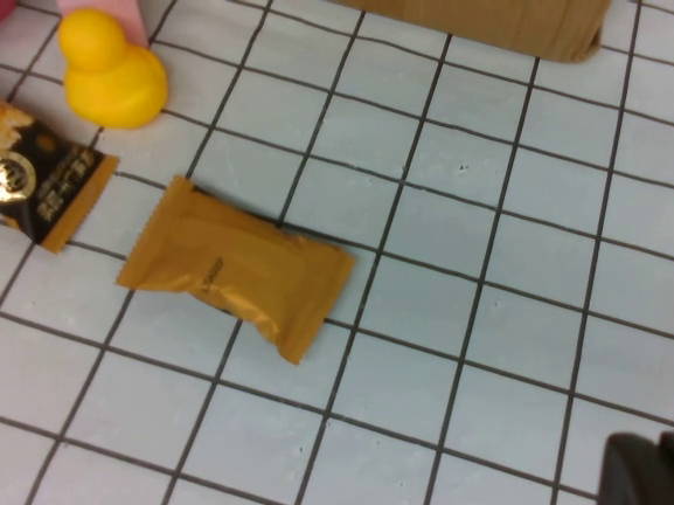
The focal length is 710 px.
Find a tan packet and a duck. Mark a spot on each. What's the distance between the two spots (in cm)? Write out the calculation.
Tan packet: at (235, 267), depth ≈ 29.1 cm
Duck: at (111, 70), depth ≈ 32.4 cm
Gap across the image ≈ 10.9 cm
Depth gap = 32.4 − 29.1 = 3.3 cm
Total distance = √(gap across the image² + depth gap²) = √(10.9² + 3.3²) = 11.4 cm
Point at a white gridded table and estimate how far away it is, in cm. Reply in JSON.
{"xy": [502, 293], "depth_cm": 32.2}
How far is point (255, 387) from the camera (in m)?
0.295
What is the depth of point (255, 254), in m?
0.294
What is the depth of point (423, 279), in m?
0.321
